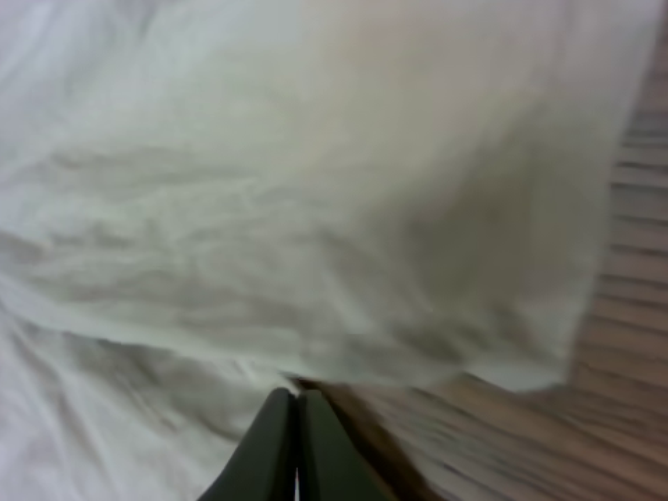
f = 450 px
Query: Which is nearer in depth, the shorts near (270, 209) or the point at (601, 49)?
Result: The point at (601, 49)
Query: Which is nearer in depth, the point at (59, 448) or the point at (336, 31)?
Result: The point at (336, 31)
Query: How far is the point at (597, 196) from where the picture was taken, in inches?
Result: About 6.1 inches
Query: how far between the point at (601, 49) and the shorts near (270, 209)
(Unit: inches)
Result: About 5.1 inches
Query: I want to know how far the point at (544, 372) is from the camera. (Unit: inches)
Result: About 6.4 inches
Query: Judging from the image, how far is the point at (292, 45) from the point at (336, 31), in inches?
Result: About 0.7 inches
